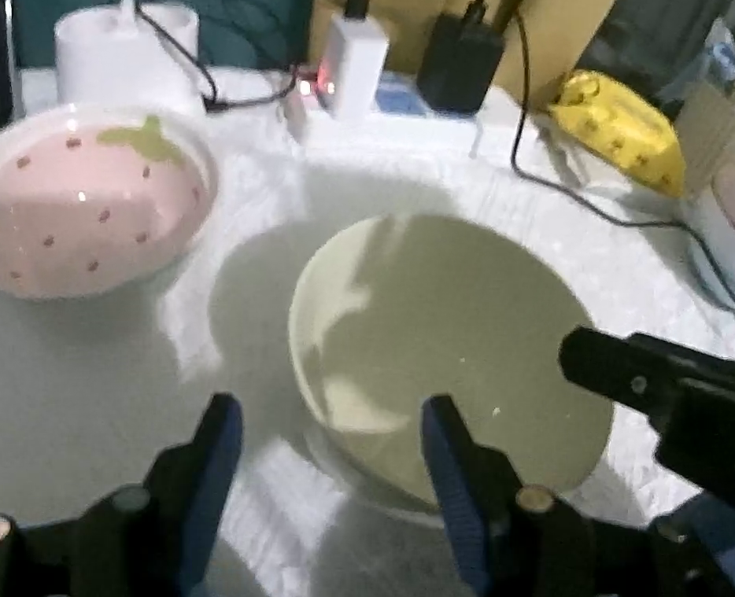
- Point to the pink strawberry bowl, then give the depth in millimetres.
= (86, 204), 205 mm
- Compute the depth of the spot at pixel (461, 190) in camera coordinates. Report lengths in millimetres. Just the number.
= 306
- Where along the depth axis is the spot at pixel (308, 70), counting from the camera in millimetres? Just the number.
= 312
